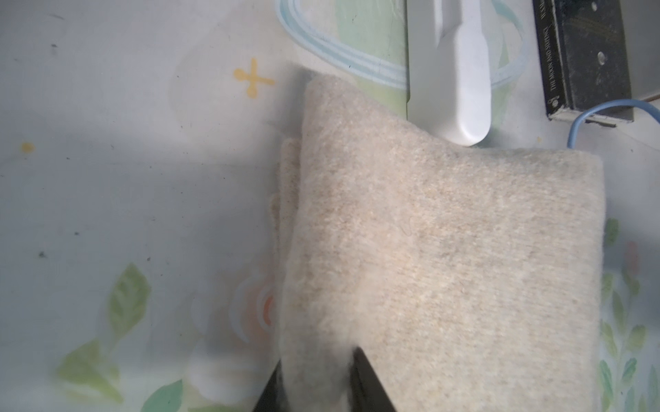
Input: the depth at the black book at (585,76) (cm)? Format: JSON
Output: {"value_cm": 25.0}
Input: Sideways adjustment for the black book at (585,76) (cm)? Format: JSON Count right as positive.
Output: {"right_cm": 28.5}
Input: The black book at (585,76) - up or down from the gripper's centerline in the wrist image? Format: JSON
Output: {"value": "up"}
